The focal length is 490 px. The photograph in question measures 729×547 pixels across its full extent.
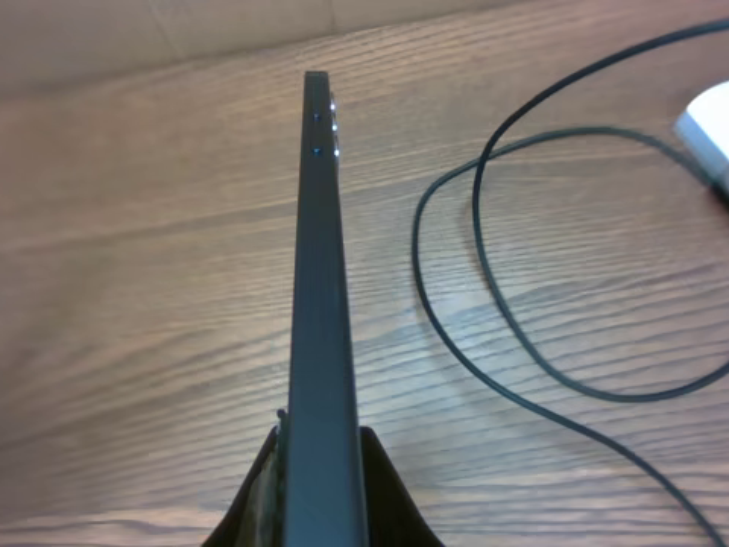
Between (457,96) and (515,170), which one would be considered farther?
(457,96)

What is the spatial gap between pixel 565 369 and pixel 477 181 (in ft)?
0.484

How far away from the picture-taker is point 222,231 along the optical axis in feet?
1.263

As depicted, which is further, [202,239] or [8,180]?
[8,180]

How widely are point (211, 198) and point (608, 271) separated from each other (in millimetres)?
302

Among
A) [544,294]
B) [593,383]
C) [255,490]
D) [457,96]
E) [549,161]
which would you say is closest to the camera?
[255,490]

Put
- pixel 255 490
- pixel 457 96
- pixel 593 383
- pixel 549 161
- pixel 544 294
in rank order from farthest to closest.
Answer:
pixel 457 96
pixel 549 161
pixel 544 294
pixel 593 383
pixel 255 490

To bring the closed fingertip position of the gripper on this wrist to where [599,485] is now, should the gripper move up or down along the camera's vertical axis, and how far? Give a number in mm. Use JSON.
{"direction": "down", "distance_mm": 95}

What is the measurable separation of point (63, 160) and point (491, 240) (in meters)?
0.372

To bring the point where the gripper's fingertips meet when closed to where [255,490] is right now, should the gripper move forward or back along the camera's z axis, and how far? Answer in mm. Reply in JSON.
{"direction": "back", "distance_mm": 27}

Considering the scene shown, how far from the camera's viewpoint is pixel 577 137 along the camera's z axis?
1.257 feet

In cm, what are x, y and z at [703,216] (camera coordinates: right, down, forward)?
(23.7, -4.0, 35.5)

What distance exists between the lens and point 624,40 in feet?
1.337

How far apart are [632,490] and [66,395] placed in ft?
1.275

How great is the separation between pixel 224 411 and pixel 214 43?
317 mm

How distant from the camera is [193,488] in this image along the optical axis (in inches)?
12.83

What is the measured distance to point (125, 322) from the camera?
368 millimetres

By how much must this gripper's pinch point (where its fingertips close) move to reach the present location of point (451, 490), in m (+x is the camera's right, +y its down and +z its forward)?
(0.060, 0.102, 0.218)

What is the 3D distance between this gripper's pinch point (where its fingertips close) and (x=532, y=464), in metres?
0.260

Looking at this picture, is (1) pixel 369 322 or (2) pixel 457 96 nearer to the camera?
(1) pixel 369 322

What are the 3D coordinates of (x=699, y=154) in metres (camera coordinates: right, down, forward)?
(0.239, -0.085, 0.362)

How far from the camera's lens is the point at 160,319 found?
1.201 feet

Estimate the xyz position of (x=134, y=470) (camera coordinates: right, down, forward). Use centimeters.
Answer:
(-16.0, 13.6, 33.3)

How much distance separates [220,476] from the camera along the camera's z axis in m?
0.327

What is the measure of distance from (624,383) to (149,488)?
0.323 metres

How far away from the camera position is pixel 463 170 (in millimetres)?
382

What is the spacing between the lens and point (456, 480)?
0.315 metres
